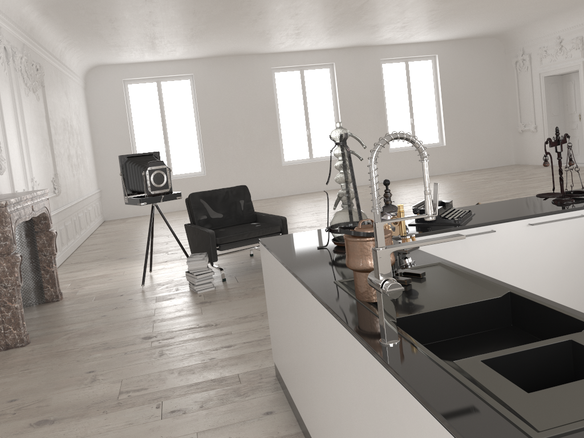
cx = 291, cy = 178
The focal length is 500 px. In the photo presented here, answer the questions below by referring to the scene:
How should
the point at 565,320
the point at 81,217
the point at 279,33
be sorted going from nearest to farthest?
the point at 565,320 < the point at 81,217 < the point at 279,33

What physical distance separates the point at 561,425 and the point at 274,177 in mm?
12663

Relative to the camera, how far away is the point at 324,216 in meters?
9.39

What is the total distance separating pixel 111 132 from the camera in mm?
12552

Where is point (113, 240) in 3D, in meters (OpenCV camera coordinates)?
(-3.31, 1.15, 9.36)

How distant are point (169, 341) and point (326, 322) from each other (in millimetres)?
2573

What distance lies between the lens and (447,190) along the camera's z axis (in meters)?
11.1

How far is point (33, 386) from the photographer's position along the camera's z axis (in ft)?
11.3

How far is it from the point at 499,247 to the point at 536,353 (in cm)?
170

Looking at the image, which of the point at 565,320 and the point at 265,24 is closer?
the point at 565,320

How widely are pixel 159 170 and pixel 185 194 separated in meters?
7.38

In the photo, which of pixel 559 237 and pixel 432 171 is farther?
pixel 432 171

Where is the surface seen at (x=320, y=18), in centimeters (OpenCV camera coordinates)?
(58, -320, 1007)

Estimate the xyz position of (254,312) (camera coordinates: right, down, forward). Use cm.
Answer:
(-34, 118, 446)

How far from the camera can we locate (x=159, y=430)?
272 cm

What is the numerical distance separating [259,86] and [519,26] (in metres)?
7.16

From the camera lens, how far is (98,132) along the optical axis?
1248cm

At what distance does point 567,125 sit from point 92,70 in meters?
12.6

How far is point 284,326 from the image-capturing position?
2639mm

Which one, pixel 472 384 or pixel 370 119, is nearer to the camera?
pixel 472 384

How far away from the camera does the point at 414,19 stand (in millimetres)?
11107

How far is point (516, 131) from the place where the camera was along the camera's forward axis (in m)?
15.0

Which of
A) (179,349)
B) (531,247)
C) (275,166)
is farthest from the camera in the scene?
(275,166)
